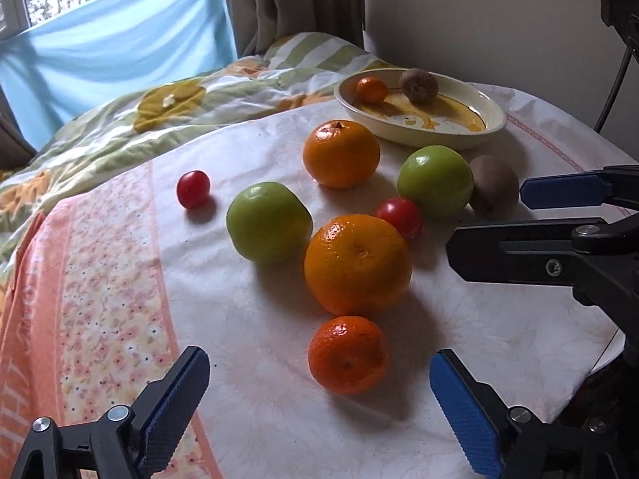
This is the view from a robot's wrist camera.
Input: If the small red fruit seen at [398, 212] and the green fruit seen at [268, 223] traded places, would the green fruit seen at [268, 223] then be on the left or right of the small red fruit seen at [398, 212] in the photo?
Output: right
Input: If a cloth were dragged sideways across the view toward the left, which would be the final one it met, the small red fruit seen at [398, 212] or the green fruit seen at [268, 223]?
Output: the green fruit
